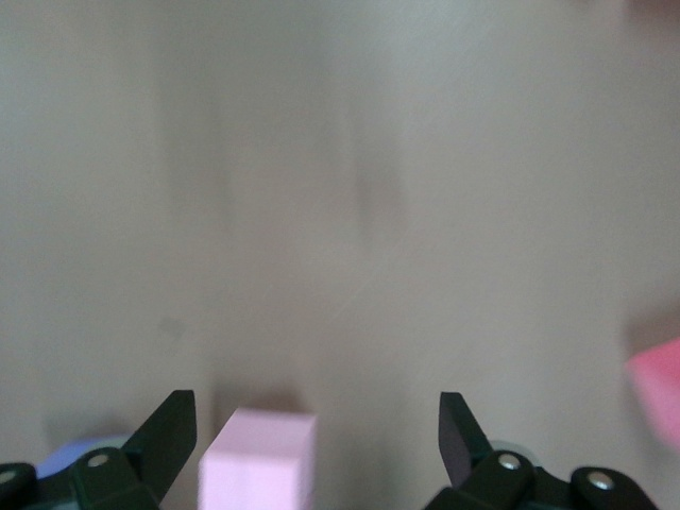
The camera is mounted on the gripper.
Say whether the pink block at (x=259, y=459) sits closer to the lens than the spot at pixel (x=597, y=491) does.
no
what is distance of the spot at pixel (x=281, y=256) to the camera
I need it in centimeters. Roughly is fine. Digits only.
30
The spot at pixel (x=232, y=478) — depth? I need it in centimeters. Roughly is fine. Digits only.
26
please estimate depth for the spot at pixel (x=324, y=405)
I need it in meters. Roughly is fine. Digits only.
0.31
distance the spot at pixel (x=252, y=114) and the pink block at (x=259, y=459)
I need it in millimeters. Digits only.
232
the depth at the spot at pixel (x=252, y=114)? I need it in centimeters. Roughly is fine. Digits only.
29
